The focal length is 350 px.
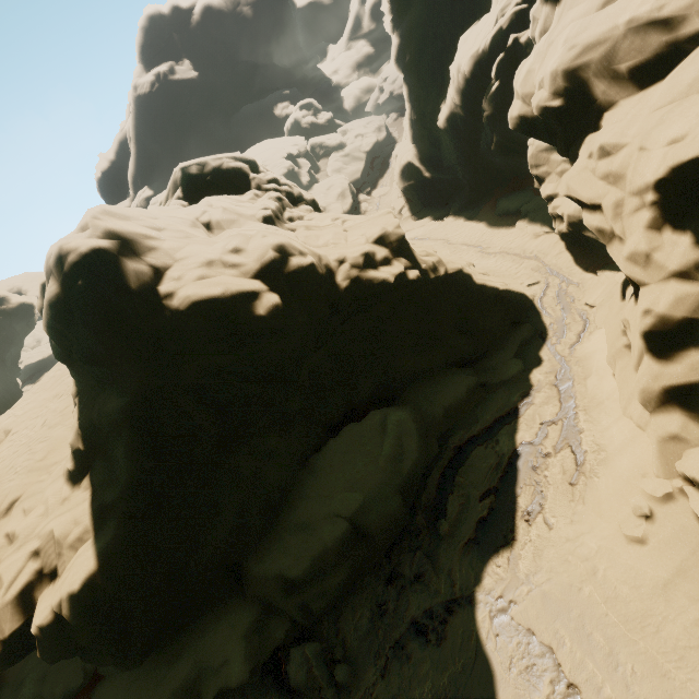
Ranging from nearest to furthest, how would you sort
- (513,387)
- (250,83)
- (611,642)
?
(611,642)
(513,387)
(250,83)

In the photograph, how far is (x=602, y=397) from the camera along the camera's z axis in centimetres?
1052

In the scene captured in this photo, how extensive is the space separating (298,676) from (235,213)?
13395 mm

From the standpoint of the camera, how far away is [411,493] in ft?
34.8

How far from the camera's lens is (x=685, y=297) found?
7488mm

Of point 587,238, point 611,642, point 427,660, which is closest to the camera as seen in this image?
point 611,642

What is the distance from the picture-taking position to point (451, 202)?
3366 centimetres

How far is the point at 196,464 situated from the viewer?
33.4ft

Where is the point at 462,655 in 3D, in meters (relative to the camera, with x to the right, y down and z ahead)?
(2.57, 6.96, 7.94)

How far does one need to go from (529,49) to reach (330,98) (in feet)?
208

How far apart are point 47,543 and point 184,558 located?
3550 mm

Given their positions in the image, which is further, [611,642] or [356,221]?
[356,221]

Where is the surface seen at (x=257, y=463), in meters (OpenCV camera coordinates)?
(-2.96, 3.66, 11.22)

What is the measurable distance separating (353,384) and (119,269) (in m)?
8.91

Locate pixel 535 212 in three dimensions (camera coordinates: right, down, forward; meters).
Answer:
(12.02, -8.85, 22.56)

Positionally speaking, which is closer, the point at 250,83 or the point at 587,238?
the point at 587,238

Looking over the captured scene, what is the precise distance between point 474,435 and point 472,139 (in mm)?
24408

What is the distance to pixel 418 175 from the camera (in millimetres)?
35281

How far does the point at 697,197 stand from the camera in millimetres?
7414

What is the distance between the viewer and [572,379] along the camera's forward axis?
40.2 ft

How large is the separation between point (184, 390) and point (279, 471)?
3935 millimetres

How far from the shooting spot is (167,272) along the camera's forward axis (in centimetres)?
841

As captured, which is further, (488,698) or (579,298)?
(579,298)
